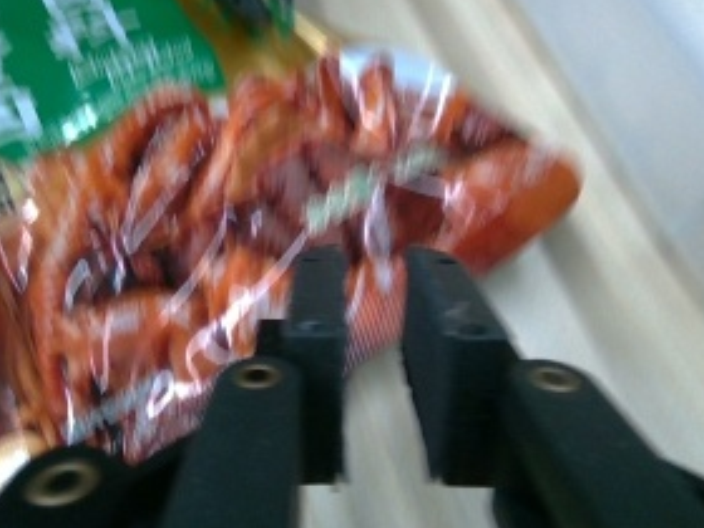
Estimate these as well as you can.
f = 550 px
Estimate depth: pixel (496, 109).
[A] 39.0 centimeters
[B] 18.1 centimeters
[B]
What depth does the camera see pixel (504, 159) at?
[A] 14.3 centimeters
[B] 8.5 centimeters
[A]
What is the depth value of pixel (597, 169)?
[A] 27.6 centimeters
[B] 17.1 centimeters
[B]
pixel (129, 119) or pixel (604, 33) nearer to camera
[A] pixel (129, 119)
[B] pixel (604, 33)
[A]
